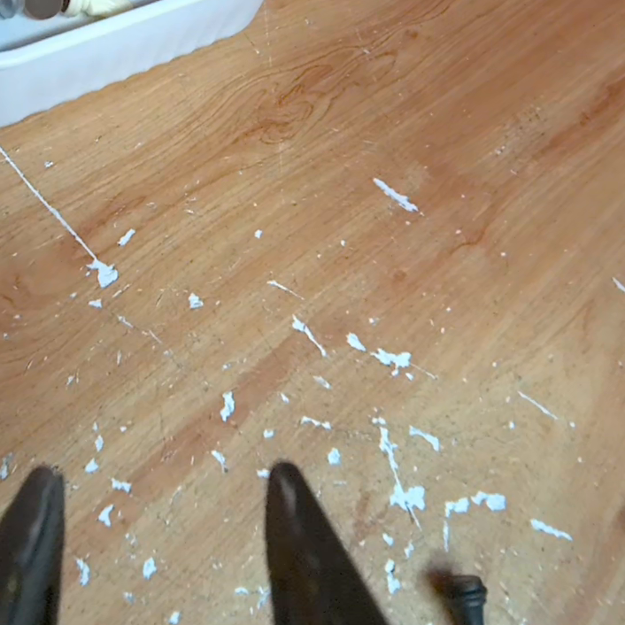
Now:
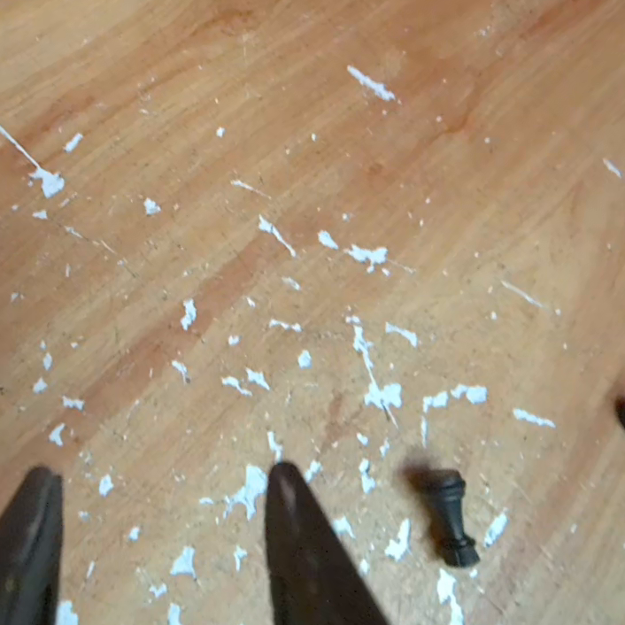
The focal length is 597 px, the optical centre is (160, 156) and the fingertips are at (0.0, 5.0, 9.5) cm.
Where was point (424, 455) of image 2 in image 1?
[446, 560]
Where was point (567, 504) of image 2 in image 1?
[584, 619]
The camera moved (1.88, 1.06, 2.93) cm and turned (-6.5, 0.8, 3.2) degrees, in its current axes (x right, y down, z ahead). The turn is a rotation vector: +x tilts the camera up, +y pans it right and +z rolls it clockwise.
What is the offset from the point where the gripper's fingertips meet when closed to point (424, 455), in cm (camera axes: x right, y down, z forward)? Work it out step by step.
Match in image 1: (446, 560)
Lens distortion: small
With the camera's turn undone = (446, 560) rotated by (6.5, -0.8, -3.2) degrees = (437, 451)
Shift in x = 437 - 424 = 13 px
Pixels from centre = 437 - 160 = 277 px
Depth = (focal length × move right - pixels from centre × move ahead) / shift = (597 × 1.88 - 277 × 2.93) / 13 = (1122.36 - 811.61) / 13 = 310.75 / 13 = 23.9 cm
Right of the camera ≈ 10.6 cm
Down from the camera ≈ 11.2 cm
Offset = (right, down, depth) - fingertips = (10.6, 11.2, 23.9) - (0.0, 5.0, 9.5) = (10.6, 6.2, 14.4) cm
Between the fingers? no
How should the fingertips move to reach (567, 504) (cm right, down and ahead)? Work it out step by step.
Match in image 1: (584, 619)
Lens distortion: small, but non-square pixels can throw off triangulation
Depth by eye ≈ 23.6 cm
Right of the camera ≈ 16.1 cm
Down from the camera ≈ 12.9 cm
Offset = (right, down, depth) - fingertips = (16.1, 12.9, 23.6) - (0.0, 5.0, 9.5) = (16.1, 7.9, 14.1) cm
Between the fingers? no
